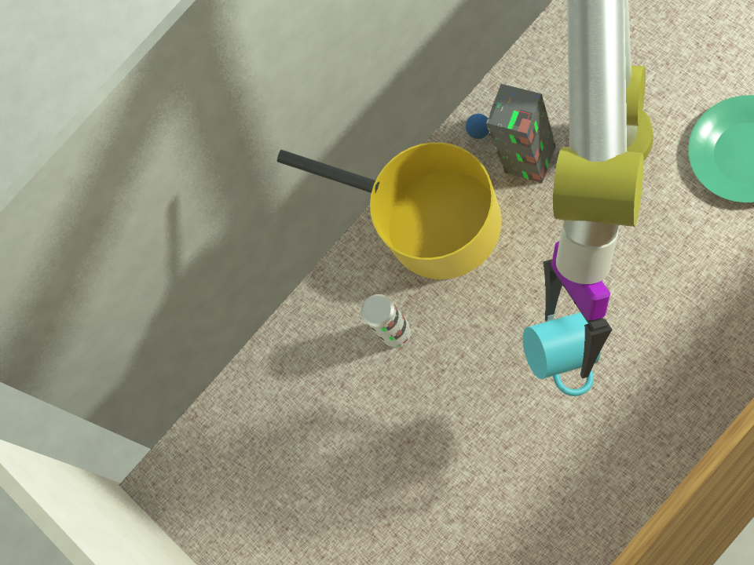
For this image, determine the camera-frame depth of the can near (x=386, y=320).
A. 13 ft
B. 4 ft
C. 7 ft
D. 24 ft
C.
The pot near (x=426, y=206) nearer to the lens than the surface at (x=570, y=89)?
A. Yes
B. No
B.
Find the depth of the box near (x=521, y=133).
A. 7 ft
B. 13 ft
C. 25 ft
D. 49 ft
A.
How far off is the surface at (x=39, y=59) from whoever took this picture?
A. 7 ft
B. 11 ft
B.
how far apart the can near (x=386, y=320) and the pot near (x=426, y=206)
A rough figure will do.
1 ft
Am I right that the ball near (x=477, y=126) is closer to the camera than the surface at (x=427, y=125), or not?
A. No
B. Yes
B.
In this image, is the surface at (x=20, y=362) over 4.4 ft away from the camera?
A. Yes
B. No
A.
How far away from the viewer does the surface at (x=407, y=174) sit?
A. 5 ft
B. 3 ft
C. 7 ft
C.
